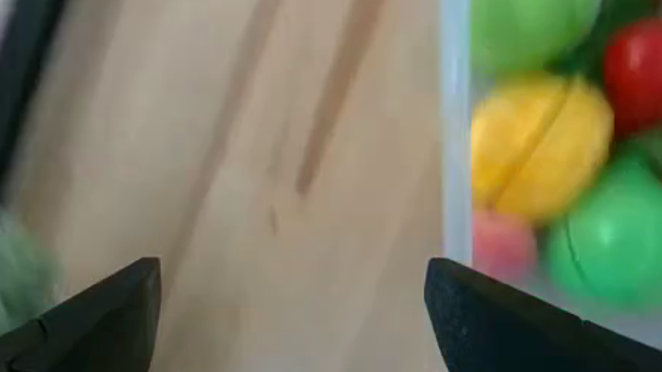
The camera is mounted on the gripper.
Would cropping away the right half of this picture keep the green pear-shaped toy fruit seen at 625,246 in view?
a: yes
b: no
b
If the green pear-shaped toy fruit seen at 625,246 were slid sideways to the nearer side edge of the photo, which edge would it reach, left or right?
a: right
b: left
a
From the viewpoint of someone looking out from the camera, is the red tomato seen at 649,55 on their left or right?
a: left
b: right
b
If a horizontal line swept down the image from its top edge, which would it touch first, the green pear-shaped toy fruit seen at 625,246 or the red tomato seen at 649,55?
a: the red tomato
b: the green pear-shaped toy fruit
a
